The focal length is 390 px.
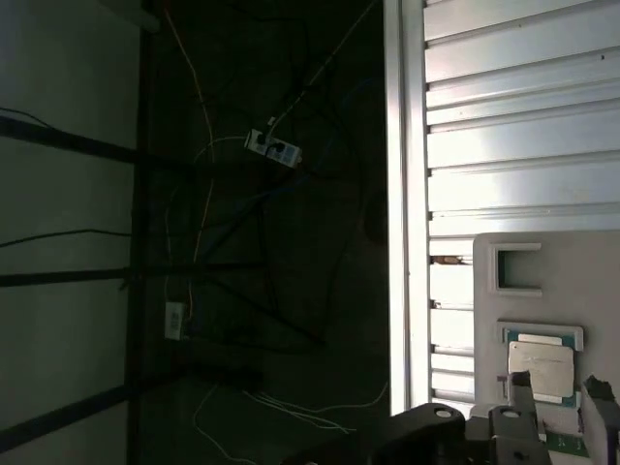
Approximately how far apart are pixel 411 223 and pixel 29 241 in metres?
1.250

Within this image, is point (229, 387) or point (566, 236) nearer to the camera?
point (566, 236)

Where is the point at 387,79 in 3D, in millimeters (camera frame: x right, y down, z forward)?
(70, -141, 338)

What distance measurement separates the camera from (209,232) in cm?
129.1

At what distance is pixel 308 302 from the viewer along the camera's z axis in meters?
1.160

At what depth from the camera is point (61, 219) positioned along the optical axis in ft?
4.076

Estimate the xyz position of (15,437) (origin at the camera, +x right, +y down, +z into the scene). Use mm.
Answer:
(-834, 562, 1083)

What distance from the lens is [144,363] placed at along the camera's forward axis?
1.409 m

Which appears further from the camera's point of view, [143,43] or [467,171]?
[143,43]

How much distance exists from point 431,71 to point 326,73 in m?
0.900

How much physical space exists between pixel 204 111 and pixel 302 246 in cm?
59.5

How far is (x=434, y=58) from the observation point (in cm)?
32.3

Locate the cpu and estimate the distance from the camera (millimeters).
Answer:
(541, 360), 271 millimeters

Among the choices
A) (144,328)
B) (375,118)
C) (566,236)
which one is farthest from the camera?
(144,328)

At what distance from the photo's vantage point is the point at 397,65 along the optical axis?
33.2 centimetres

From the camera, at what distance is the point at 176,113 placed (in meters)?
1.376

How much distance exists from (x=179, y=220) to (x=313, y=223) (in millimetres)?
512

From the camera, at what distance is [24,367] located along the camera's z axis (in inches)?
45.21
